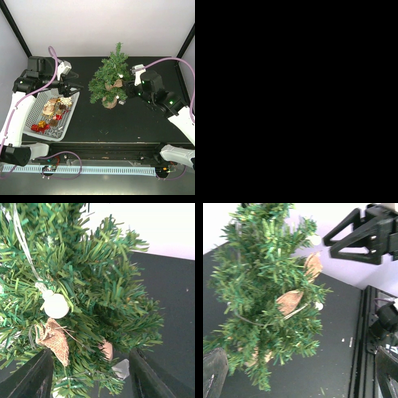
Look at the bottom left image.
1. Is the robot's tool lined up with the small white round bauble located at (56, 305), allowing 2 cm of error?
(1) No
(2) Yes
(1)
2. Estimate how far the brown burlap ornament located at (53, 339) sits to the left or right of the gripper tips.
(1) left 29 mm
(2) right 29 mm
(1)
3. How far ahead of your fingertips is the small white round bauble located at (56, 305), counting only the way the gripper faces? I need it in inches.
0.5 in.
